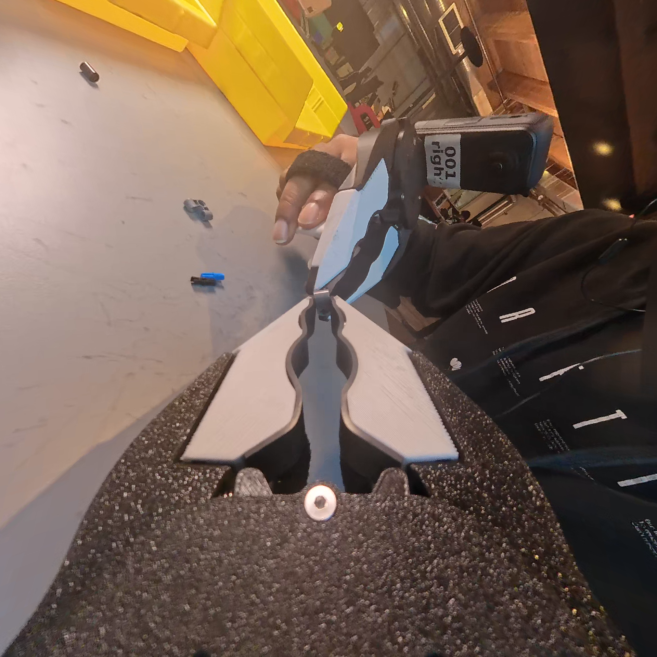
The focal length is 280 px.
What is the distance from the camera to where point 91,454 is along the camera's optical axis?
10.5cm

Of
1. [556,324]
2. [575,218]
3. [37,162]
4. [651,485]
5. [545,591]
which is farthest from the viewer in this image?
[575,218]

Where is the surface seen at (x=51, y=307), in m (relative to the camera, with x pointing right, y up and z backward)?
(-0.119, 0.009, -0.118)

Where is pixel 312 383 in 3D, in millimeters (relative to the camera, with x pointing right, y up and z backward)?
(-12, -44, -221)

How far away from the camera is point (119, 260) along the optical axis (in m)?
0.151

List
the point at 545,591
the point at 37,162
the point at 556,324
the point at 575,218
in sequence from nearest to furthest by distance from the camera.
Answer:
the point at 545,591, the point at 37,162, the point at 556,324, the point at 575,218

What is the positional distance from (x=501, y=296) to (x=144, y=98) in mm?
400

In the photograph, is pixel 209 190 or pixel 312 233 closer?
pixel 312 233

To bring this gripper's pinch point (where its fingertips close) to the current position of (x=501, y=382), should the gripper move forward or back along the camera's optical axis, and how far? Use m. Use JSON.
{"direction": "forward", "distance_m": 0.112}

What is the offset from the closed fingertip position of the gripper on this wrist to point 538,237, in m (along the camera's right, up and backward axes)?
(0.255, 0.096, -0.183)

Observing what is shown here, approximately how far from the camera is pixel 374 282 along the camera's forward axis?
0.193m

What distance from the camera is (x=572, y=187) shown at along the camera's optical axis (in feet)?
15.429

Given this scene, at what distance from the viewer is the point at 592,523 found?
0.182 metres

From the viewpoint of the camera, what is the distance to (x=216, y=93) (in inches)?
13.96

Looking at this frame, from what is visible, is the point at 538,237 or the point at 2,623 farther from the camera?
the point at 538,237

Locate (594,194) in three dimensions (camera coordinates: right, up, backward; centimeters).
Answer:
(380.0, 191.6, -394.2)

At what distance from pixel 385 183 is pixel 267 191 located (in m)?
0.194

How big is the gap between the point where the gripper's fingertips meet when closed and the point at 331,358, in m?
0.113

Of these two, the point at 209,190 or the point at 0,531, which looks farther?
the point at 209,190

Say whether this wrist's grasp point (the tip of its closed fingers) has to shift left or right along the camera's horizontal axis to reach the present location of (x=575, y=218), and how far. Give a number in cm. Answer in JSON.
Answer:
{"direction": "right", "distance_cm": 29.3}

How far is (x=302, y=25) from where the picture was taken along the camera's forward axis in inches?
93.42

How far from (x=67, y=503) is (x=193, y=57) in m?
0.493

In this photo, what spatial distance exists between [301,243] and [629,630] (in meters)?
0.385

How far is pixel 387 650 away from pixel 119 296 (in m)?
0.166

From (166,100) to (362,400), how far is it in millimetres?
341

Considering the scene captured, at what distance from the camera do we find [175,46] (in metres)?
0.315

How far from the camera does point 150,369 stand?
13.6 centimetres
